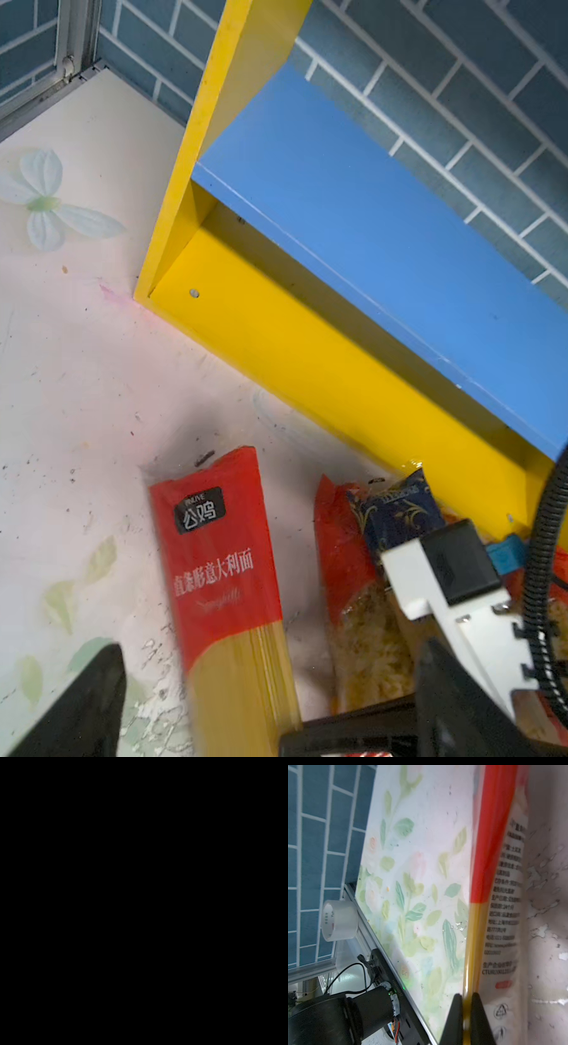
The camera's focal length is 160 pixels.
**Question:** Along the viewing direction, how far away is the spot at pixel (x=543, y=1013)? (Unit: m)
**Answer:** 0.121

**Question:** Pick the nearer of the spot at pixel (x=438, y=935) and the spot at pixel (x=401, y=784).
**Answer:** spot at pixel (x=438, y=935)

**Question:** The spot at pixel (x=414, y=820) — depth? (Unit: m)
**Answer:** 0.244

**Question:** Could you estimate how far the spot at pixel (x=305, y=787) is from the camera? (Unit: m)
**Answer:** 0.344

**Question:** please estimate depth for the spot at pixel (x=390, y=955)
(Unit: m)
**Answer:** 0.330

